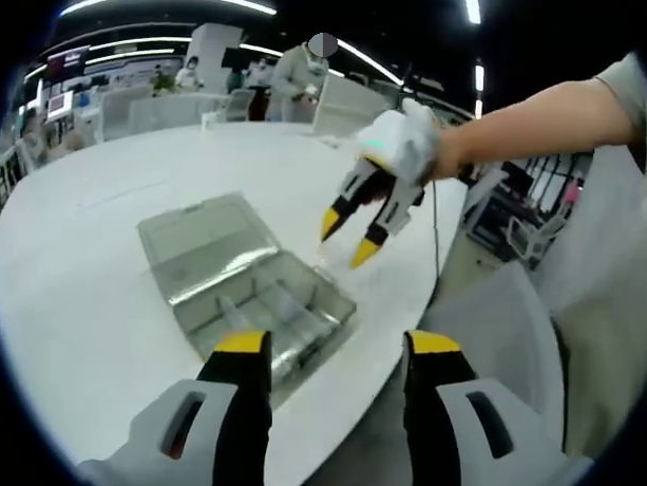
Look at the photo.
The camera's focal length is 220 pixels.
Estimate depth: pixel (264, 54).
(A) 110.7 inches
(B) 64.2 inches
(A)
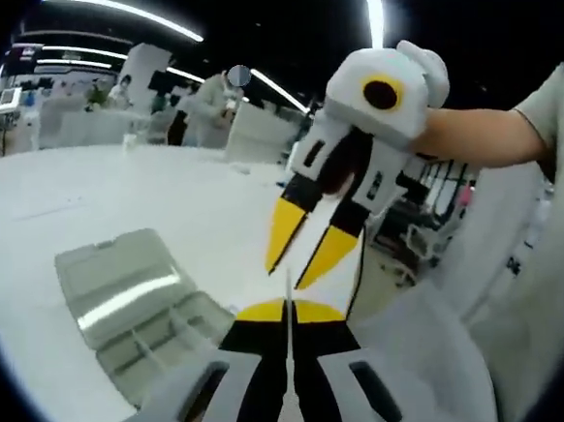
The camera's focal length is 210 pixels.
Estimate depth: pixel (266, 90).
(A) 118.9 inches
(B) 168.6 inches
(B)
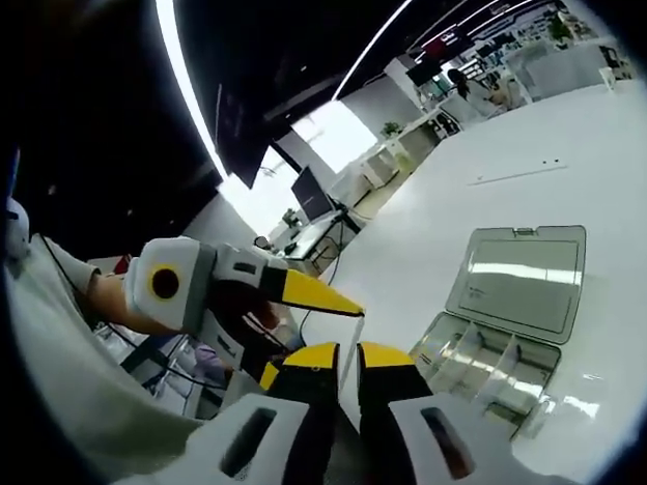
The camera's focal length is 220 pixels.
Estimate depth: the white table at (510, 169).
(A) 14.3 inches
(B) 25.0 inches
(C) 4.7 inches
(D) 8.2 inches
(A)
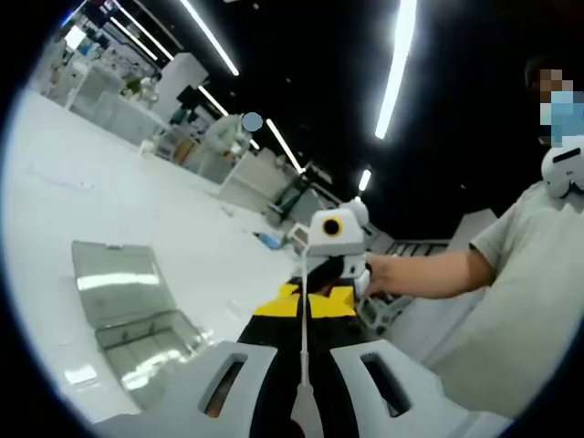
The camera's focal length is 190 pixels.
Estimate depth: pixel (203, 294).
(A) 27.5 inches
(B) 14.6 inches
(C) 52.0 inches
(B)
